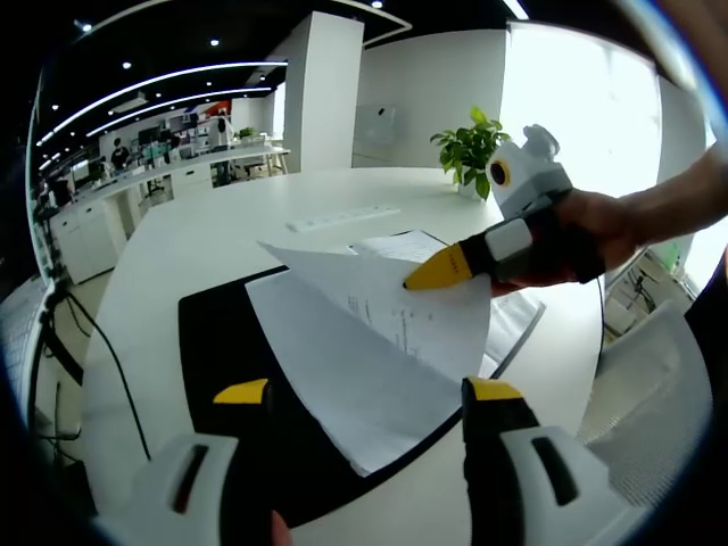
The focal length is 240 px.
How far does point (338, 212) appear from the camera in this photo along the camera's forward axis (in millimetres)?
583

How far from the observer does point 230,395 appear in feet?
0.264

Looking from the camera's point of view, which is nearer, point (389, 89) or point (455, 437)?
point (455, 437)

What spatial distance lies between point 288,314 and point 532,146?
315 mm

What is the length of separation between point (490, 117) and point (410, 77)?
4.170ft

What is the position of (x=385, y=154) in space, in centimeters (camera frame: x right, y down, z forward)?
(25.7, -170.3, 312.4)

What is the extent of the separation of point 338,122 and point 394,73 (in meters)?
1.180

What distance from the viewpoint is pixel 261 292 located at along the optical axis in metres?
0.308

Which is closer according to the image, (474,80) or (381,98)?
(474,80)

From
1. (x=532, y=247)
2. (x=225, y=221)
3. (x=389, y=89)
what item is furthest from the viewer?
(x=389, y=89)

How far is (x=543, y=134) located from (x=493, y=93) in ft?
8.870

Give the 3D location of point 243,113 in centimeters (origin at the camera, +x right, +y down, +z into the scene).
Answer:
(-356.9, -465.0, 513.3)

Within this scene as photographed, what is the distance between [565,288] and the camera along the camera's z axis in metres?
0.382

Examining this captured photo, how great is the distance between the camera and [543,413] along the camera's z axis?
0.568ft

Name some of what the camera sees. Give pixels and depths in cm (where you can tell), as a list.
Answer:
- potted plant (469, 149): 74.4 cm
- raised page (378, 327)

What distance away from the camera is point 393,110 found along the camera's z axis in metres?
2.702

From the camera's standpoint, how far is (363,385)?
0.684 ft

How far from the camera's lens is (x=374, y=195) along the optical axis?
29.18 inches
